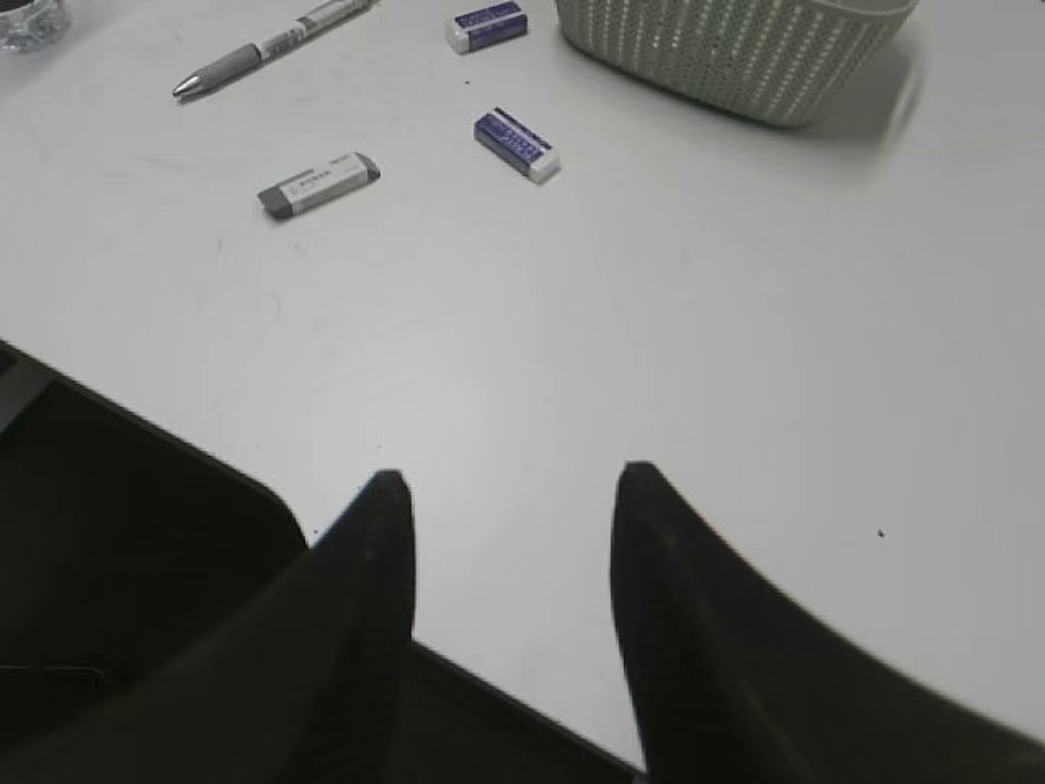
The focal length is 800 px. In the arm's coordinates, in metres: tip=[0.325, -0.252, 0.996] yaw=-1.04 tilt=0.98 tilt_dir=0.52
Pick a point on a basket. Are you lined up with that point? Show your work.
Basket: at (737, 48)
Where the gripper would land if it went straight down: (494, 725)
Gap right in the image ≈ 0.128 m
Gap up in the image ≈ 0.326 m
Image right, in the arm's axes = (cos(yaw), sin(yaw)) = (cos(-1.04), sin(-1.04)) = (0.506, -0.862)
Image up, in the arm's axes = (-sin(yaw), cos(yaw)) = (0.862, 0.506)
Move = gap right * image right + gap up * image up = 0.128 * (0.506, -0.862) + 0.326 * (0.862, 0.506) = (0.346, 0.055) m
Goal = tip + move = (0.325, -0.252) + (0.346, 0.055) = (0.671, -0.197) m
Length of the move = sqrt(0.346^2 + 0.055^2) = 0.350 m
Lined up (within 0.02 m)? 0.350 >= 0.02, so no
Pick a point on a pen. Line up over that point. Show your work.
Pen: at (271, 44)
Where the gripper would land if it went straight down: (494, 725)
Gap right in the image ≈ -0.133 m
Gap up in the image ≈ 0.367 m
Image right, in the arm's axes = (cos(yaw), sin(yaw)) = (cos(-1.04), sin(-1.04)) = (0.506, -0.862)
Image up, in the arm's axes = (-sin(yaw), cos(yaw)) = (0.862, 0.506)
Move = gap right * image right + gap up * image up = -0.133 * (0.506, -0.862) + 0.367 * (0.862, 0.506) = (0.249, 0.300) m
Goal = tip + move = (0.325, -0.252) + (0.249, 0.300) = (0.574, 0.048) m
Length of the move = sqrt(0.249^2 + 0.300^2) = 0.390 m
Lined up already (within 0.02 m)? 0.390 >= 0.02, so no
